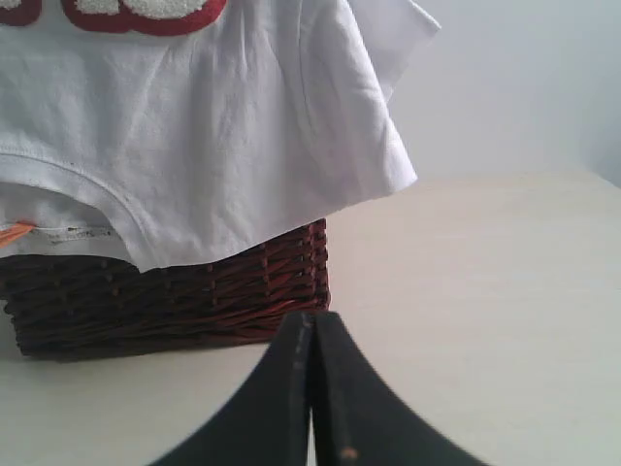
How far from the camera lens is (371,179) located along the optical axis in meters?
0.329

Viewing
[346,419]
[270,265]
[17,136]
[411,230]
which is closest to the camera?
[346,419]

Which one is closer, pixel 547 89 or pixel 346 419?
pixel 346 419

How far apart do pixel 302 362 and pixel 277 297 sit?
0.326 meters

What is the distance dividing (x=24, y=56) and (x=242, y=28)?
0.132 m

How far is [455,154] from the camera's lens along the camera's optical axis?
0.706 metres

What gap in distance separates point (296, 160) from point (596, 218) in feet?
1.320

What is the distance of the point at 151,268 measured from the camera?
14.18 inches

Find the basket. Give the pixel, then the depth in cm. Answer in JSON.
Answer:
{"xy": [166, 296], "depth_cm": 40.3}

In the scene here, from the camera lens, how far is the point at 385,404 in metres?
0.077

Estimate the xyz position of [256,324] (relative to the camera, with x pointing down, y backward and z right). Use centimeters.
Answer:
(9.6, -41.9, -4.6)

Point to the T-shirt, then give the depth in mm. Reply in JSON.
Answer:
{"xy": [214, 127], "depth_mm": 323}

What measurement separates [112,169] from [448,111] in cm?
49.5

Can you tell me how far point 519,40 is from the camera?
636 millimetres

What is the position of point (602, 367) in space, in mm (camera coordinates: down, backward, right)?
(115, -365, 221)

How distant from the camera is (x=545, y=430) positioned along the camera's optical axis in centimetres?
32.1

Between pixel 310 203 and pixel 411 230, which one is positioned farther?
pixel 411 230

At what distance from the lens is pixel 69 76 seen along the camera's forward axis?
300 millimetres

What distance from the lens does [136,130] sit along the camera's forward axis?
318 mm
